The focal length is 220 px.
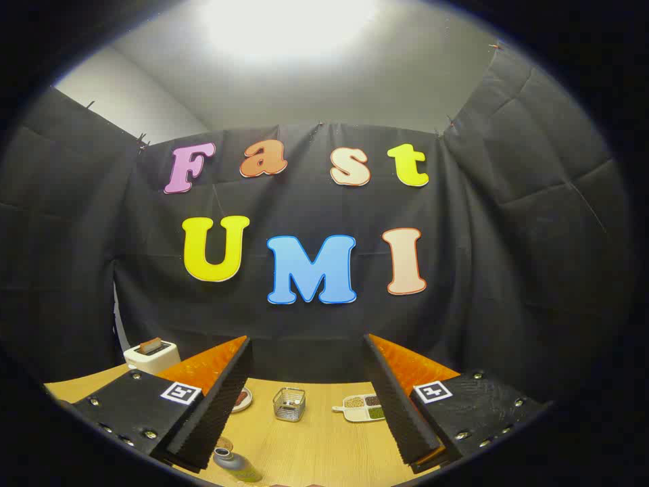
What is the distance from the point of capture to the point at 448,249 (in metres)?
0.785

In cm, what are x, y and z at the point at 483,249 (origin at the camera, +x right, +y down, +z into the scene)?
(59.5, 1.9, 66.9)

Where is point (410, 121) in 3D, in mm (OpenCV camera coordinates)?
(1032, -1628, 2073)

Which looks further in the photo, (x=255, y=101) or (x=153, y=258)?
(x=255, y=101)

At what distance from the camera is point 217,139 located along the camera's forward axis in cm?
92.2

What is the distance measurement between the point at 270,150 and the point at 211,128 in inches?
88.74

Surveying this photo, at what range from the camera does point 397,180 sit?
34.18 inches

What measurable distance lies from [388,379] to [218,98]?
2.917m

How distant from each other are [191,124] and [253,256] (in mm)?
2477

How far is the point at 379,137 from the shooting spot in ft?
3.028

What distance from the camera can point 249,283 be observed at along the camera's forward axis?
77.2 cm

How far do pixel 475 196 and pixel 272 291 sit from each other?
911mm

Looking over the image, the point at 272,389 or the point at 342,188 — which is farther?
the point at 342,188

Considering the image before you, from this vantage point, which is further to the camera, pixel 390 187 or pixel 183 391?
pixel 390 187

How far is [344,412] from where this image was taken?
0.437 meters

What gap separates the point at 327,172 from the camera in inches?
34.24

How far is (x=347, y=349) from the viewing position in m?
0.728
